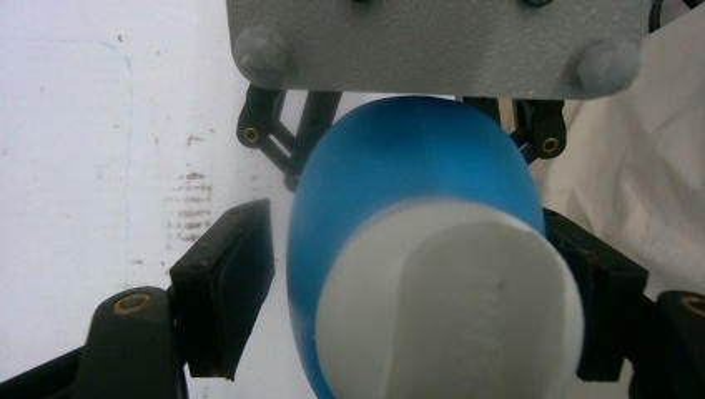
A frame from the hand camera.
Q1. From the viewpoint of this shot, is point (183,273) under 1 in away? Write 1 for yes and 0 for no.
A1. 0

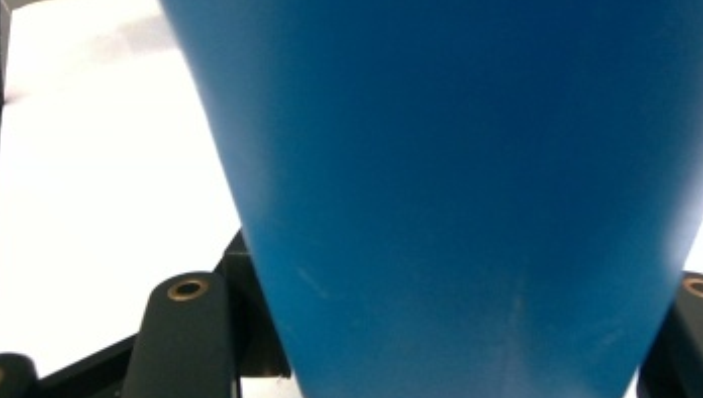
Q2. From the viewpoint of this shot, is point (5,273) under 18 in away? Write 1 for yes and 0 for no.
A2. 1

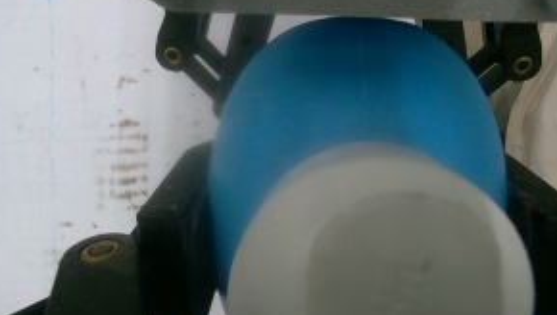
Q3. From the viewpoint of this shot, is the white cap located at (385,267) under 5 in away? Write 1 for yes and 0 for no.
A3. 1

